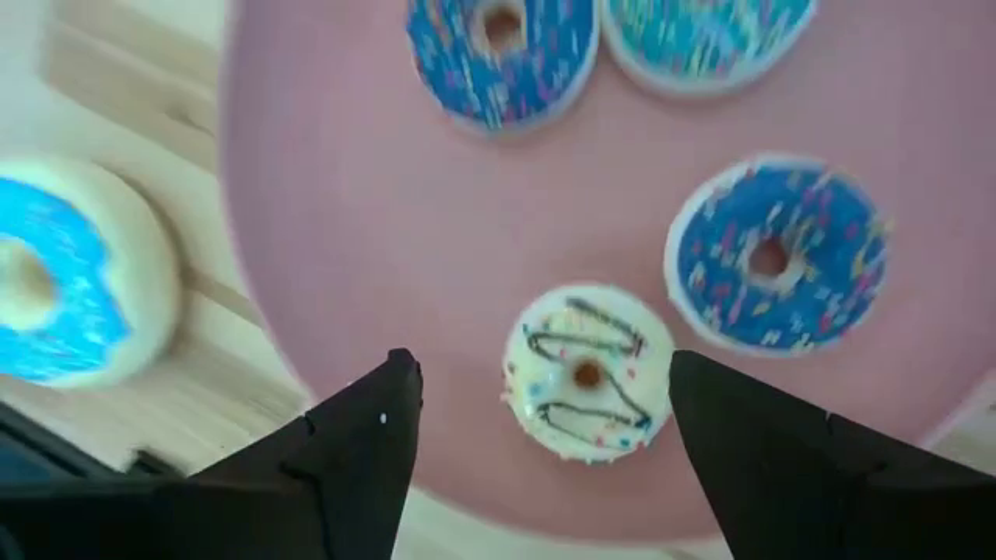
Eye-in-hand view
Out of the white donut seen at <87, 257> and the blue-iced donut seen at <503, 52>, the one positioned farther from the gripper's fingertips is the white donut.
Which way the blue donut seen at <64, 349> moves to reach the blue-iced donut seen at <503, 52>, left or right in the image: right.
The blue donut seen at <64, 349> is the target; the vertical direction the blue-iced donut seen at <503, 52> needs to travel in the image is down.
